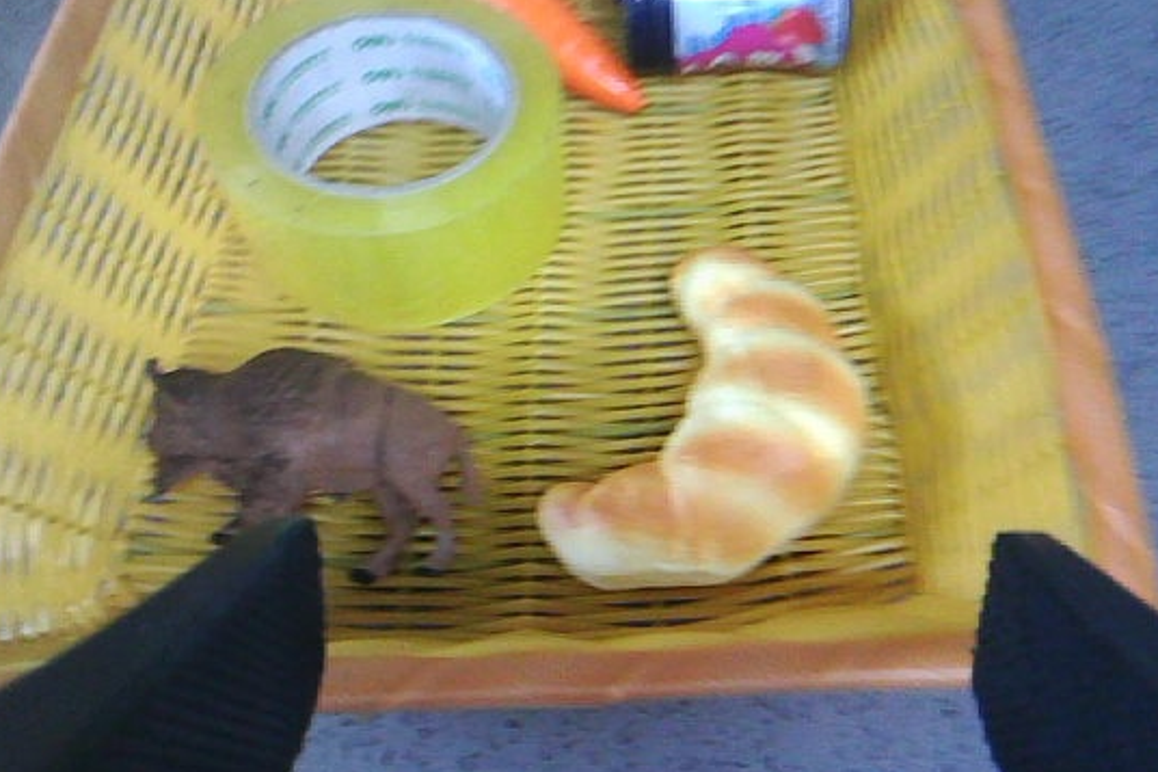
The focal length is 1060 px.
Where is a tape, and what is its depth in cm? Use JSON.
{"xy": [353, 59], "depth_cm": 36.7}
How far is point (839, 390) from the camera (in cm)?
27.9
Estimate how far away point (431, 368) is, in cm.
33.3
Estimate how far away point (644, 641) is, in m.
0.22
